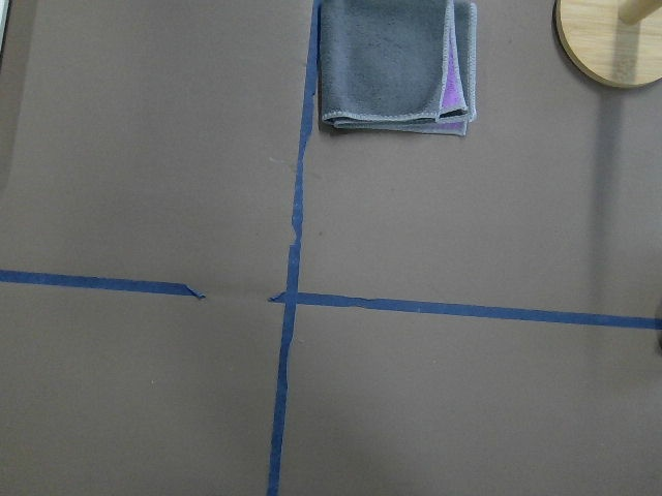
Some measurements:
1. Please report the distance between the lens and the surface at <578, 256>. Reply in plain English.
0.428 m from the camera.
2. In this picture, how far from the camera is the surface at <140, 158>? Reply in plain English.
Approximately 0.407 m.
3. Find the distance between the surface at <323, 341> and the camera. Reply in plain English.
Roughly 0.413 m.
